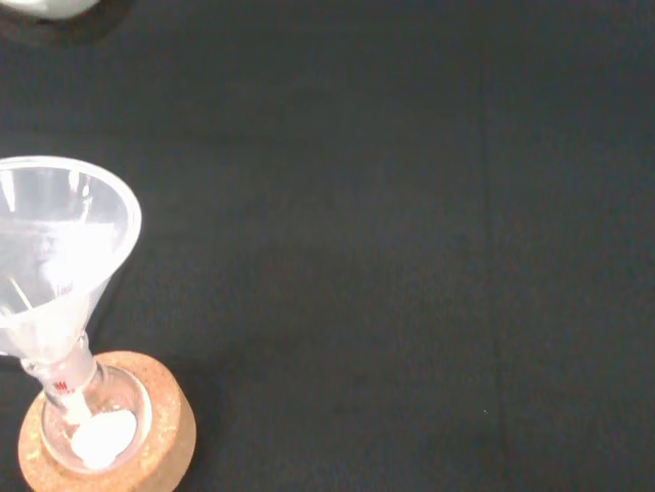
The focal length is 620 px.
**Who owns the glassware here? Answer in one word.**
Unknown

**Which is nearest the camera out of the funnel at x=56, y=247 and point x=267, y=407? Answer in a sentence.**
Measured from the camera, the closer of the funnel at x=56, y=247 and point x=267, y=407 is the funnel at x=56, y=247.

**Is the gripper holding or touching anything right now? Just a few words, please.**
No gripper is visible

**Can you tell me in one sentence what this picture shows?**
A clear funnel sits in the neck of a small glass flask containing something white, resting on a cork ring on a dark surface, with part of a pale object at the top left corner.

